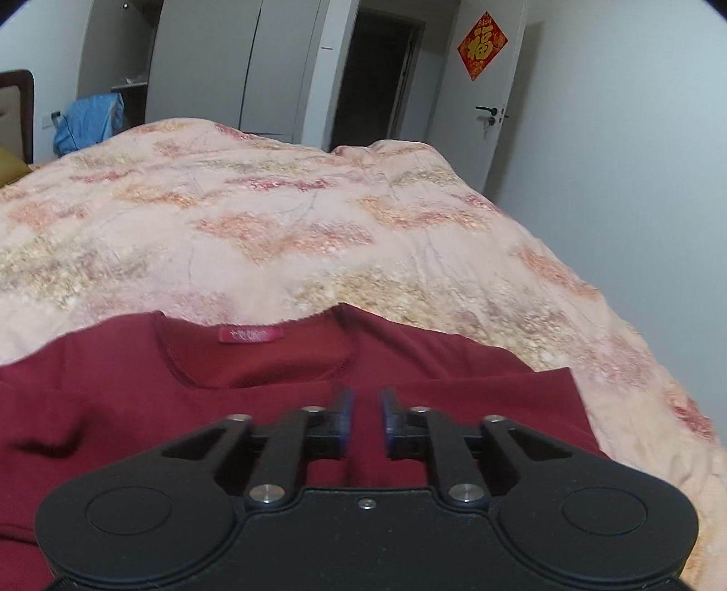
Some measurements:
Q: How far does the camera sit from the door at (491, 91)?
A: Approximately 1669 mm.
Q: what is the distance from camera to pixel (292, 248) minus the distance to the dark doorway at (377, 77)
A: Approximately -2878 mm.
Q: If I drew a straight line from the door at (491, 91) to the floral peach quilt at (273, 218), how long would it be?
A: Approximately 1902 mm.
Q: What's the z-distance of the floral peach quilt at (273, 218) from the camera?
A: Approximately 518 mm.
